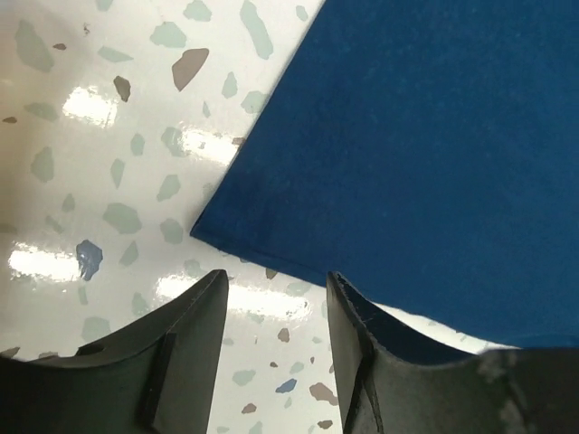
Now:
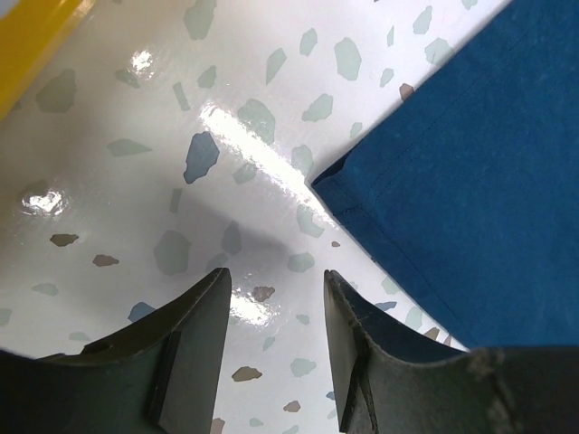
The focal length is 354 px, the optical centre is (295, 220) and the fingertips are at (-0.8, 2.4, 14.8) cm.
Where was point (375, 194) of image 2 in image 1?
[243, 224]
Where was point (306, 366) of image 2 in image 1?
[246, 377]
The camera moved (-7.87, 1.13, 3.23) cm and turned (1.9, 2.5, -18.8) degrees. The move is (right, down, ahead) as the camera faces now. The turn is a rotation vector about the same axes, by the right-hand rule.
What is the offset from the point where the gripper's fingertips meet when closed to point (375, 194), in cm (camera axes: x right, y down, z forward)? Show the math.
In image 1: (243, 224)
Lens distortion: small
Corrected for the turn = (243, 224) rotated by (-1.9, -2.5, 18.8) degrees = (227, 216)
Parallax in x = 227 - 375 = -148 px
Pixels from centre = 227 - 295 = -68 px
Depth = (focal length · move right - pixels from centre · move ahead) / parallax = (354 · (-7.87) - (-68) · 3.23) / (-148) = (-2785.98 - (-219.64)) / (-148) = -2566.34 / (-148) = 17.3 cm
Right of the camera = (x - centre x) · depth / focal length = (375 - 295) · 17.3 / 354 = 3.9 cm
Down from the camera = (y - centre y) · depth / focal length = (194 - 220) · 17.3 / 354 = -1.3 cm
From the fingertips = (right, down, depth) - fingertips = (3.9, -1.3, 17.3) - (-0.8, 2.4, 14.8) = (4.7, -3.7, 2.5) cm
Between the fingers? no
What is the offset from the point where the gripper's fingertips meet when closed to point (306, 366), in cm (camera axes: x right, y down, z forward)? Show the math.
In image 1: (246, 377)
Lens distortion: small
Corrected for the turn = (246, 377) rotated by (-1.9, -2.5, 18.8) degrees = (178, 365)
Parallax in x = 178 - 306 = -128 px
Pixels from centre = 178 - 295 = -117 px
Depth = (focal length · move right - pixels from centre · move ahead) / parallax = (354 · (-7.87) - (-117) · 3.23) / (-128) = (-2785.98 - (-377.91)) / (-128) = -2408.07 / (-128) = 18.8 cm
Right of the camera = (x - centre x) · depth / focal length = (306 - 295) · 18.8 / 354 = 0.6 cm
Down from the camera = (y - centre y) · depth / focal length = (366 - 220) · 18.8 / 354 = 7.8 cm
From the fingertips = (right, down, depth) - fingertips = (0.6, 7.8, 18.8) - (-0.8, 2.4, 14.8) = (1.4, 5.4, 4.0) cm
Between the fingers? no
